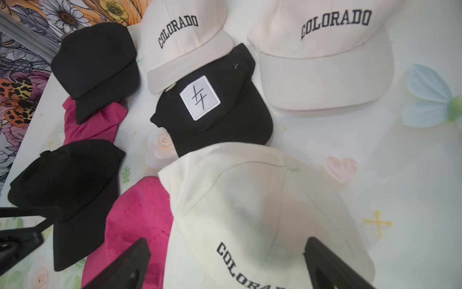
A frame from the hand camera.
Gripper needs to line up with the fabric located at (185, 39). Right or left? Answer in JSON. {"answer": "left"}
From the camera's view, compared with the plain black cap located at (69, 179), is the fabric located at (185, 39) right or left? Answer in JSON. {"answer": "right"}
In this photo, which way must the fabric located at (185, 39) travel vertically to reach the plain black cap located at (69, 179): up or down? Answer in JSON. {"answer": "down"}
